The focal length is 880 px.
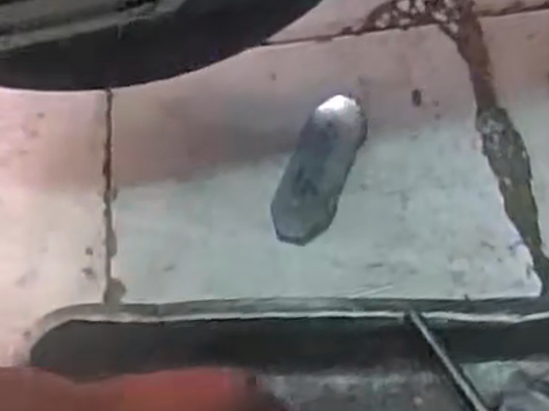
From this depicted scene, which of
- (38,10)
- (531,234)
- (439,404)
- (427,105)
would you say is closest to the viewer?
(38,10)

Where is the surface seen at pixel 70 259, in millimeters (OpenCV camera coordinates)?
(-147, 38, 646)

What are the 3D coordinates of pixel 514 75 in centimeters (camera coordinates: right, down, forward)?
(19.4, -10.5, 70.2)

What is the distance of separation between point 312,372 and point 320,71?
265 millimetres

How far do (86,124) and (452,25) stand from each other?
31.4 centimetres

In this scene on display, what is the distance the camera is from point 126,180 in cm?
67.9

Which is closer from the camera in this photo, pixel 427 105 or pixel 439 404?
pixel 439 404

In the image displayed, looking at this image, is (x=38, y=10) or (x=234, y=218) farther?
(x=234, y=218)

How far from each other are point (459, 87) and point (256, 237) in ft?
0.685

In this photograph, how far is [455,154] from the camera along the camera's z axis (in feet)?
2.181

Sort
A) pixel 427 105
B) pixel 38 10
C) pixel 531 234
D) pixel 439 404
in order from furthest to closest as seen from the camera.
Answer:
pixel 427 105 → pixel 531 234 → pixel 439 404 → pixel 38 10

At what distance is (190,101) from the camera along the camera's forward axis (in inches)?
28.15

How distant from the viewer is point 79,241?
0.652m

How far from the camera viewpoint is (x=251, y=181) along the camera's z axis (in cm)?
66.2

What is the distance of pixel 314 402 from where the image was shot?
0.558m

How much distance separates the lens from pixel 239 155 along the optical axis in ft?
2.222

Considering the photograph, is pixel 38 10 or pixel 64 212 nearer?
pixel 38 10

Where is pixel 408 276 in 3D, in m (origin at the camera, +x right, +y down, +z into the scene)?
(0.094, 0.050, 0.615)

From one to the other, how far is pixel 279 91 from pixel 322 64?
4.4cm

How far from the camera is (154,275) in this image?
636mm

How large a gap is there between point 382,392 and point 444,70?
283 mm

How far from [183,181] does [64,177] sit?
0.091 meters

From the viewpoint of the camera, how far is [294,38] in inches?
29.35
